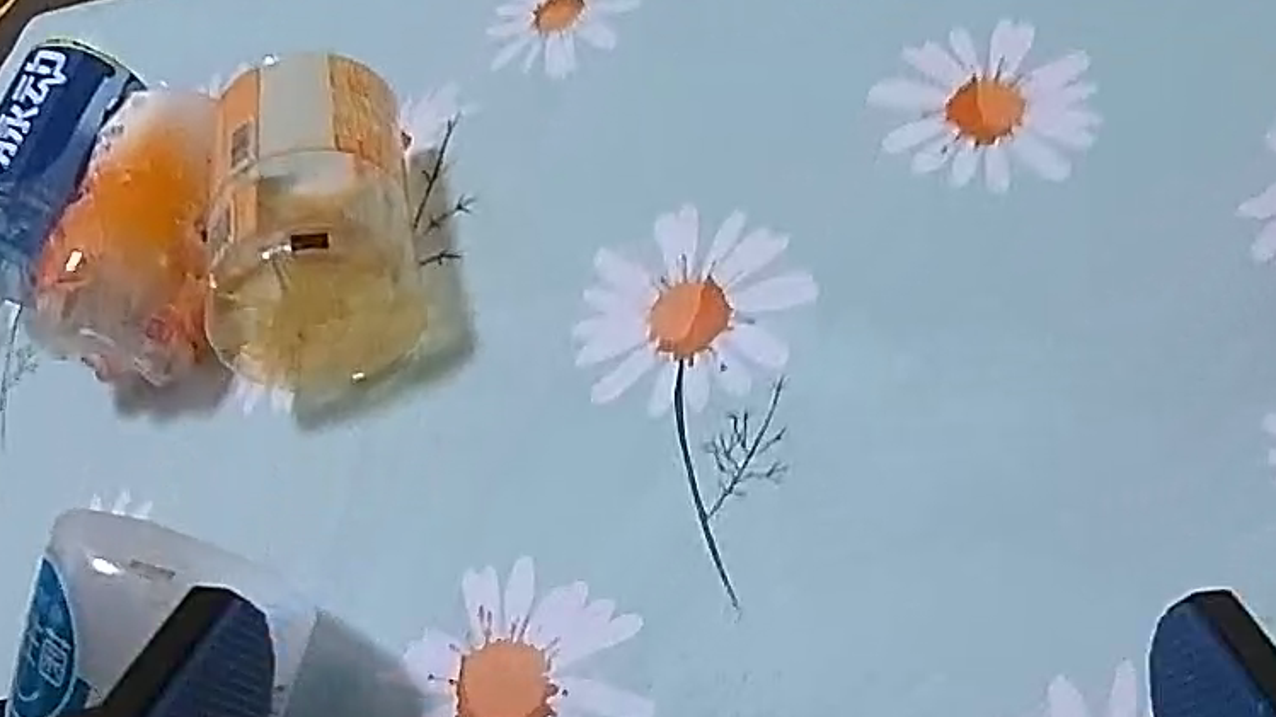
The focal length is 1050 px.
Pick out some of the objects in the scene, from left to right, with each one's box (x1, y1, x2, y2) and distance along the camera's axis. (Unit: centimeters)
1. orange snack bag: [32, 90, 215, 387], 27.3 cm
2. clear plastic jar: [208, 54, 428, 390], 24.9 cm

